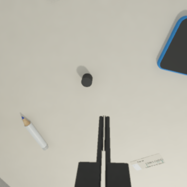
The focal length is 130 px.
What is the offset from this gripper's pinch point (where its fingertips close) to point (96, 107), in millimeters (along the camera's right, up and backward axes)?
(-4, 1, -132)

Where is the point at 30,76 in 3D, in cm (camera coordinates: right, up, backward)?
(-10.4, 2.8, -23.0)

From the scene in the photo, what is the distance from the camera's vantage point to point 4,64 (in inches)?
8.65

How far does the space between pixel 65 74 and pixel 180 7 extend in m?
0.185

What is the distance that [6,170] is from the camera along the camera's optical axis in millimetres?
417

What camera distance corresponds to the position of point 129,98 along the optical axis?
243 mm

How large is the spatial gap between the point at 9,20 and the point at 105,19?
0.126 m

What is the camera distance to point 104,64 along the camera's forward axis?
209mm

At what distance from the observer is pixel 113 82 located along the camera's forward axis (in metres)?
0.227

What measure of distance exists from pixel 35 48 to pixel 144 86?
0.185 m

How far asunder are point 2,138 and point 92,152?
21.8 cm

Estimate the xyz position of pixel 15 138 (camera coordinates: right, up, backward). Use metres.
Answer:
(-0.184, -0.108, -0.328)

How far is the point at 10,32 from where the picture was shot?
0.631ft

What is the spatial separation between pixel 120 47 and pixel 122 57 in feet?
0.051

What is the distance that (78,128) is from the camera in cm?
29.6

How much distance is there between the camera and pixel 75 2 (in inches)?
6.54

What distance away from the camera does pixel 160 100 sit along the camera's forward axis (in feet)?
0.790

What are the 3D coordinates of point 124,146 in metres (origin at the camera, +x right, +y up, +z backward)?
(0.078, -0.134, -0.327)

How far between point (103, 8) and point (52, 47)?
0.088m
